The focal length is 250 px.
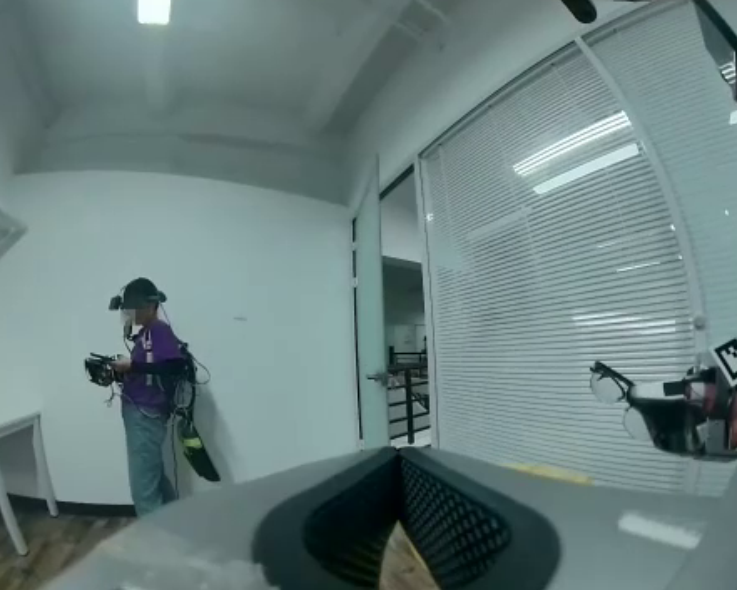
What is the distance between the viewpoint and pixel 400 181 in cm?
169.6

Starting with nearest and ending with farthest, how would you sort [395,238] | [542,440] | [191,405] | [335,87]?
[542,440], [191,405], [335,87], [395,238]

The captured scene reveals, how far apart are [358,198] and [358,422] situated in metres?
1.93

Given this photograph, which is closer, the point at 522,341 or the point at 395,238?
the point at 522,341

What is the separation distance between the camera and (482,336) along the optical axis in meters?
1.05

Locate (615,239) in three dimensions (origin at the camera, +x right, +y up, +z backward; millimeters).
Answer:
(806, 201, -611)

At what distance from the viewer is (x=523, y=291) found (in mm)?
904

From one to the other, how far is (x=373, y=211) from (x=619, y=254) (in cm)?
119.7

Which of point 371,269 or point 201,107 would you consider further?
point 201,107

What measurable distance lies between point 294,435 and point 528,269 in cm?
188.1

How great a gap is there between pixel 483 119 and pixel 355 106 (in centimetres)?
160.7

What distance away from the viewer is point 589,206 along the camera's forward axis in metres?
0.69

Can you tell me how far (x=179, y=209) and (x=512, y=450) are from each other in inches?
99.98

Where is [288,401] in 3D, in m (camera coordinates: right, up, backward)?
(-0.614, -0.799, -1.769)

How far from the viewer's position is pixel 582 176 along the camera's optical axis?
2.315 feet

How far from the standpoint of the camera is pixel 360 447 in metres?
1.95

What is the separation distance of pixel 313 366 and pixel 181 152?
2.13m

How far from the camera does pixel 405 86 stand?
1.65m

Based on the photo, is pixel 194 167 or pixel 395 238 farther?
pixel 395 238

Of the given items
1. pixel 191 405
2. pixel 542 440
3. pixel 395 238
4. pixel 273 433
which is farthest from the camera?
pixel 395 238

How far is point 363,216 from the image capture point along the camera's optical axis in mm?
1811

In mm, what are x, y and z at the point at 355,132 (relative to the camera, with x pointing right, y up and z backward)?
(-152, 1650, -2358)

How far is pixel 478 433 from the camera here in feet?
3.23
